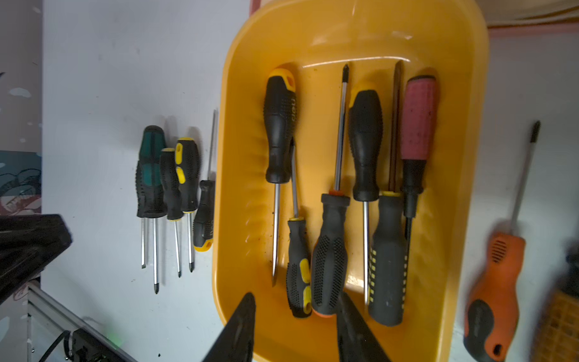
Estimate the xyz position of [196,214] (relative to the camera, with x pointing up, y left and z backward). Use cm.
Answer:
(-3.6, 10.5, -24.3)

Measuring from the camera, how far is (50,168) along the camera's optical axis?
1.365 ft

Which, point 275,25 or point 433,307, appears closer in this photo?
point 433,307

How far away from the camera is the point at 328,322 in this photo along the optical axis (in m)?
0.185

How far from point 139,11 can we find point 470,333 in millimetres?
484

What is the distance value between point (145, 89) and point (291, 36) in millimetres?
240

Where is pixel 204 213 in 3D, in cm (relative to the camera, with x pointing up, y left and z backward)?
(-3.4, 9.3, -23.8)

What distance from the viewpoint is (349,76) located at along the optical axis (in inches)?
7.34

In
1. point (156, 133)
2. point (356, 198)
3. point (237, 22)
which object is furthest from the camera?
point (156, 133)

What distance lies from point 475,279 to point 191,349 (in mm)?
327

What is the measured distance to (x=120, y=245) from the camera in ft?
1.100

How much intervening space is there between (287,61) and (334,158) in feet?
0.301

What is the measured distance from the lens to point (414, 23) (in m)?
0.135

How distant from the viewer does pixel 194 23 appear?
0.259 m

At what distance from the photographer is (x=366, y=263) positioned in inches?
7.03

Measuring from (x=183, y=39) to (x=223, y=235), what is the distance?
237 mm

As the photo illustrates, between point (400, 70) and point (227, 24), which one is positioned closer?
point (400, 70)

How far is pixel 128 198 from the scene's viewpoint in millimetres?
323

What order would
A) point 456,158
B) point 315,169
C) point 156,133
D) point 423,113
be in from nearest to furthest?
point 456,158 < point 423,113 < point 315,169 < point 156,133

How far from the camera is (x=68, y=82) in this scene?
14.91 inches

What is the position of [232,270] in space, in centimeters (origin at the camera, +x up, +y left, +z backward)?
(-7.5, 5.0, -19.2)

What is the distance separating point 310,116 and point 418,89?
89 mm
